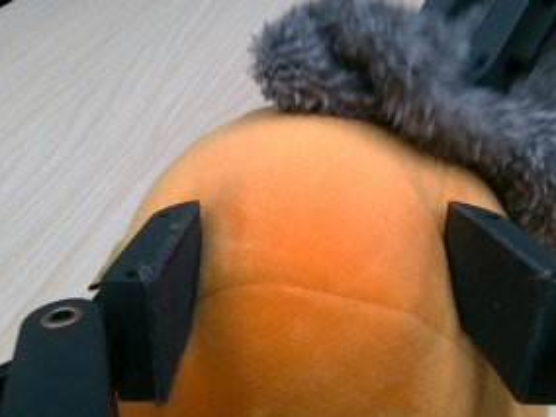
- the spot at pixel (392, 416) distance from viewpoint: 2.9 inches
- the spot at pixel (461, 49) distance from lens: 4.3 inches
- camera range to the spot at pixel (449, 353): 3.1 inches
